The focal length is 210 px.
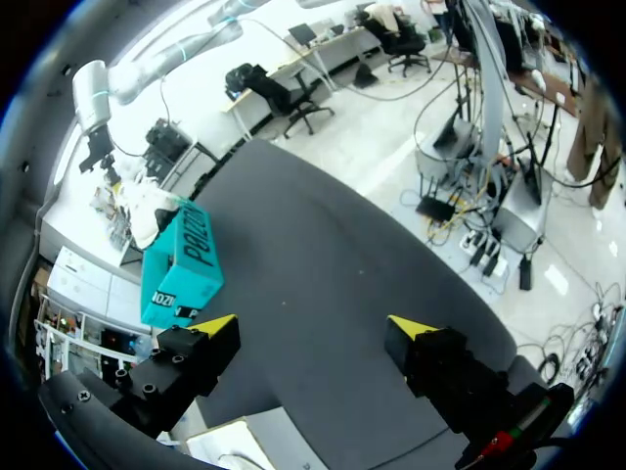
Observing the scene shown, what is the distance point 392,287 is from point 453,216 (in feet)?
2.75

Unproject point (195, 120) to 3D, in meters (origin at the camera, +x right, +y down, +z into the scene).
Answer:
(-1.723, -1.734, 2.271)

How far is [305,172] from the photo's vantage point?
56.0 cm

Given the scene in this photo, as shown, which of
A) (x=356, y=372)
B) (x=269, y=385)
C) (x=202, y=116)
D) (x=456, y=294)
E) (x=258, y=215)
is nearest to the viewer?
(x=456, y=294)

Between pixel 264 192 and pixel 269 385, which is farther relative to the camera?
pixel 264 192

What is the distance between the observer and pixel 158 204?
0.28m

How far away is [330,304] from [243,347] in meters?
0.23

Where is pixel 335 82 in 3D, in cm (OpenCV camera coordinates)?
(34.7, -256.8, 264.3)

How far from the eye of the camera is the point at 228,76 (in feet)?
6.73

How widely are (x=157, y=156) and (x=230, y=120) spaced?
121.4cm

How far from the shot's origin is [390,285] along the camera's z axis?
1.049ft

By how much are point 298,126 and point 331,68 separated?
1.72 meters

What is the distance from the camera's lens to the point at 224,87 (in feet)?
7.18

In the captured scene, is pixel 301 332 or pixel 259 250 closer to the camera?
pixel 301 332

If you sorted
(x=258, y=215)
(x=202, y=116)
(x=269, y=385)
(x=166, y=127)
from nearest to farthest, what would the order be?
(x=269, y=385)
(x=258, y=215)
(x=166, y=127)
(x=202, y=116)

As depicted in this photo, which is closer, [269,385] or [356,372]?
[356,372]

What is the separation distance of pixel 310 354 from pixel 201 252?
41.6 cm

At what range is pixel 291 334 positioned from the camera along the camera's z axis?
365 millimetres

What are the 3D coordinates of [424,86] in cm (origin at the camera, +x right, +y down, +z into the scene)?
(129.0, -178.2, 163.8)

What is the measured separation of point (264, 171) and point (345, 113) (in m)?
1.86

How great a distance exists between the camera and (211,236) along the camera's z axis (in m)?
0.65

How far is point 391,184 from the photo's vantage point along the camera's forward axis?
1302 mm

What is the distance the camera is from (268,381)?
33.7 centimetres
